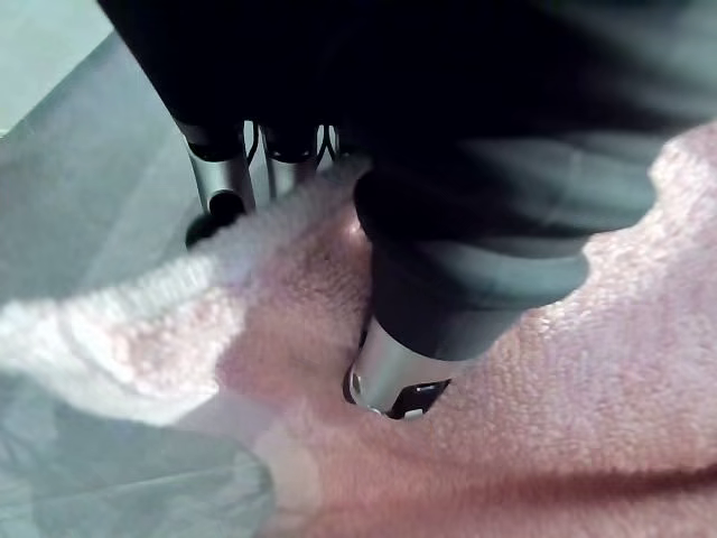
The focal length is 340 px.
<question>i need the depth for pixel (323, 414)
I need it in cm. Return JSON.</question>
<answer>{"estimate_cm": 17.4}</answer>
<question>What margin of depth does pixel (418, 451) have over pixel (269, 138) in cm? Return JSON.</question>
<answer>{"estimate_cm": 2.8}</answer>
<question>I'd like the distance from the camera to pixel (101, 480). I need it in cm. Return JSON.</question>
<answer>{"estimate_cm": 20.5}</answer>
